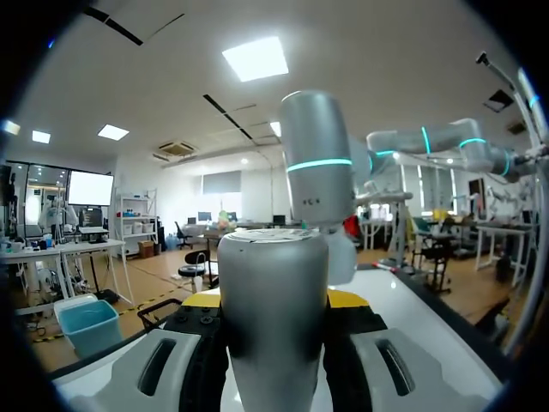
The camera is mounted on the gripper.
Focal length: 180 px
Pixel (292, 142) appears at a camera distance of 23.1 centimeters.
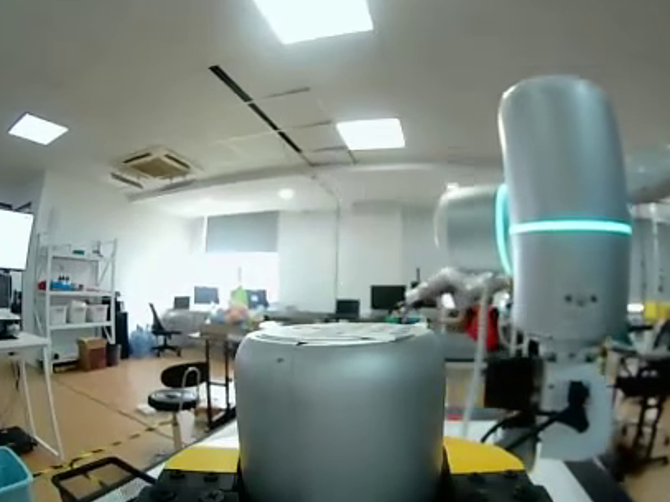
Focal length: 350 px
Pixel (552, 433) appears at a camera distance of 18.1 centimeters.
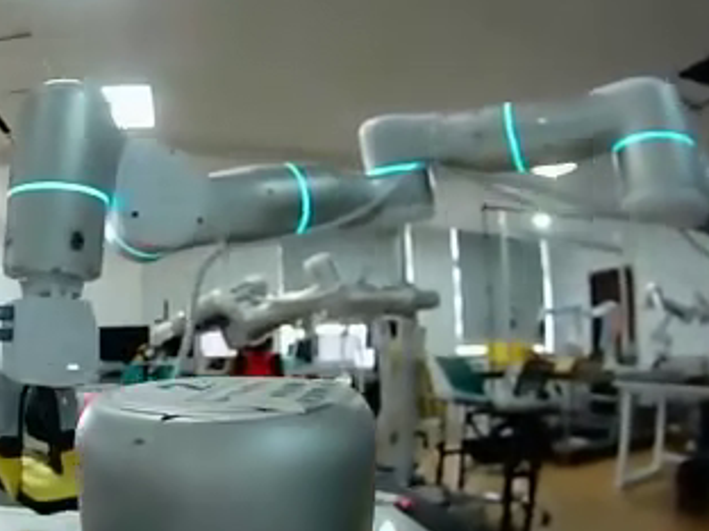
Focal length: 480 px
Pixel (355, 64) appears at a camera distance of 283.2 centimeters.
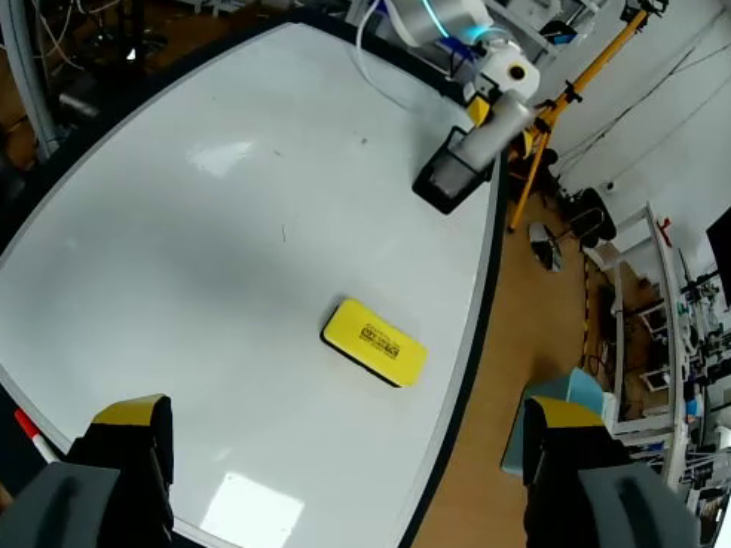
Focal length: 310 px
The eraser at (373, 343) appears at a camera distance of 31.7 centimeters.
